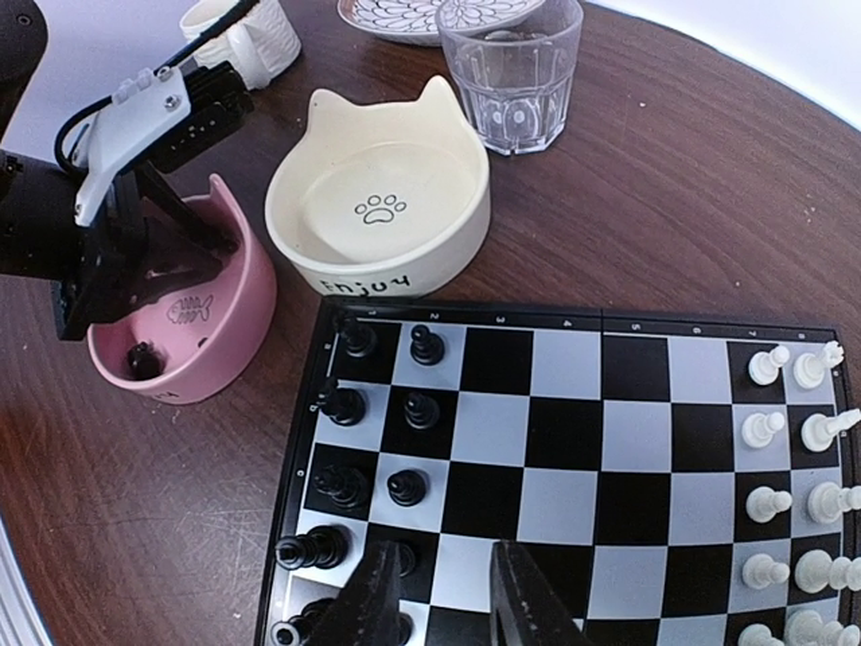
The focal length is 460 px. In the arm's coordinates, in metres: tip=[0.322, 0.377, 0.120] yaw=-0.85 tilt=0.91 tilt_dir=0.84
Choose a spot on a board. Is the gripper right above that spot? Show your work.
Board: at (584, 443)
Spot straight below the gripper: (479, 554)
Error right in the image ~ 0.047 m
Error up in the image ~ 0.044 m
Image right, in the arm's axes = (cos(yaw), sin(yaw)) = (cos(-0.85), sin(-0.85)) = (0.660, -0.751)
Image up, in the arm's axes = (-sin(yaw), cos(yaw)) = (0.751, 0.660)
Move = error right * image right + error up * image up = 0.047 * (0.660, -0.751) + 0.044 * (0.751, 0.660) = (0.064, -0.006) m
Goal = tip + move = (0.322, 0.377) + (0.064, -0.006) = (0.386, 0.371) m
Distance to move = sqrt(0.064**2 + (-0.006)**2) = 0.064 m
Lined up (within 0.02 m)? 0.064 >= 0.02, so no
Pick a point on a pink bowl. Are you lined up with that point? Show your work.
Pink bowl: at (219, 346)
Spot straight below the gripper: (479, 554)
Error right in the image ~ -0.124 m
Error up in the image ~ 0.095 m
Image right, in the arm's axes = (cos(yaw), sin(yaw)) = (cos(-0.85), sin(-0.85)) = (0.660, -0.751)
Image up, in the arm's axes = (-sin(yaw), cos(yaw)) = (0.751, 0.660)
Move = error right * image right + error up * image up = -0.124 * (0.660, -0.751) + 0.095 * (0.751, 0.660) = (-0.010, 0.156) m
Goal = tip + move = (0.322, 0.377) + (-0.010, 0.156) = (0.312, 0.533) m
Distance to move = sqrt((-0.010)**2 + 0.156**2) = 0.156 m
Lined up (within 0.02 m)? 0.156 >= 0.02, so no
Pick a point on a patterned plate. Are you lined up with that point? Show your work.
Patterned plate: at (401, 20)
Spot straight below the gripper: (479, 554)
Error right in the image ~ -0.044 m
Error up in the image ~ 0.432 m
Image right, in the arm's axes = (cos(yaw), sin(yaw)) = (cos(-0.85), sin(-0.85)) = (0.660, -0.751)
Image up, in the arm's axes = (-sin(yaw), cos(yaw)) = (0.751, 0.660)
Move = error right * image right + error up * image up = -0.044 * (0.660, -0.751) + 0.432 * (0.751, 0.660) = (0.295, 0.318) m
Goal = tip + move = (0.322, 0.377) + (0.295, 0.318) = (0.617, 0.695) m
Distance to move = sqrt(0.295**2 + 0.318**2) = 0.434 m
Lined up (within 0.02 m)? 0.434 >= 0.02, so no
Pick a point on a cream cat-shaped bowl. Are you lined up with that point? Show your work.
Cream cat-shaped bowl: at (378, 201)
Spot straight below the gripper: (479, 554)
Error right in the image ~ -0.051 m
Error up in the image ~ 0.194 m
Image right, in the arm's axes = (cos(yaw), sin(yaw)) = (cos(-0.85), sin(-0.85)) = (0.660, -0.751)
Image up, in the arm's axes = (-sin(yaw), cos(yaw)) = (0.751, 0.660)
Move = error right * image right + error up * image up = -0.051 * (0.660, -0.751) + 0.194 * (0.751, 0.660) = (0.112, 0.166) m
Goal = tip + move = (0.322, 0.377) + (0.112, 0.166) = (0.434, 0.543) m
Distance to move = sqrt(0.112**2 + 0.166**2) = 0.200 m
Lined up (within 0.02 m)? 0.200 >= 0.02, so no
